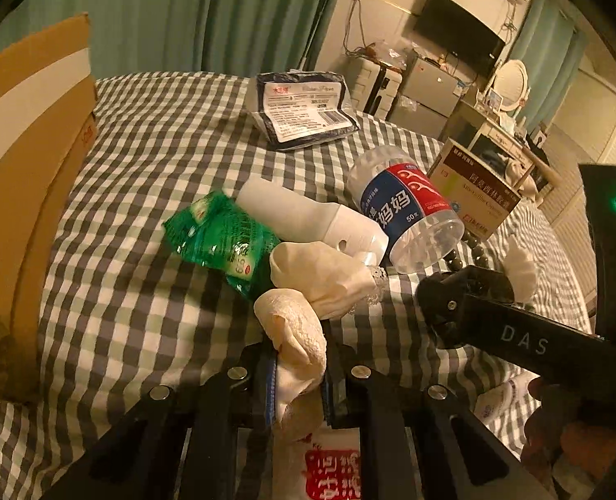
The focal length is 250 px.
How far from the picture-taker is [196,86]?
24.5 cm

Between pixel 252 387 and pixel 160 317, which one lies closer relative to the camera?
pixel 252 387

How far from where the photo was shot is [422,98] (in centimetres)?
123.6

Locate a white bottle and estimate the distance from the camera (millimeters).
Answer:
(306, 217), 145 millimeters

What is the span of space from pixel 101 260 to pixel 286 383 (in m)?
0.133

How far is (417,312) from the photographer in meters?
0.158

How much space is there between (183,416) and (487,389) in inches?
7.42

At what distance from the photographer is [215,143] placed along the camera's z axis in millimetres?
205

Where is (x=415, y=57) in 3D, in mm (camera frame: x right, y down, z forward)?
(652, -1148, 1079)

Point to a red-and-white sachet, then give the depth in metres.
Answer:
(331, 473), 0.078 metres

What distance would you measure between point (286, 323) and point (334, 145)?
224 millimetres

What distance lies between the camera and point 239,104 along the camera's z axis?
0.835 feet

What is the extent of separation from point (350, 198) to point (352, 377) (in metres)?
0.162

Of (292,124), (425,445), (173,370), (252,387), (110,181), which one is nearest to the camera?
(425,445)

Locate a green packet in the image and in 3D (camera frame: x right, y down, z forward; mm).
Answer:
(223,236), at (-38, -6, 111)

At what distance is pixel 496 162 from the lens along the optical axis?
120.0 cm

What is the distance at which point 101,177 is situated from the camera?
0.513 feet

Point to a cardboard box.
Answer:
(21,164)

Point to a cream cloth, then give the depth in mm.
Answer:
(302,345), 85 mm

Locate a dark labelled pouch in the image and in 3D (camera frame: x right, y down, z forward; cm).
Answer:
(306, 110), at (0.0, -14.5, 23.6)

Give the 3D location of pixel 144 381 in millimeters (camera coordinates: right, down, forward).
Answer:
(-77, 62, 89)

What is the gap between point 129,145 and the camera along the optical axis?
18.5 cm

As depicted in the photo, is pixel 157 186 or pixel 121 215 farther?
pixel 157 186
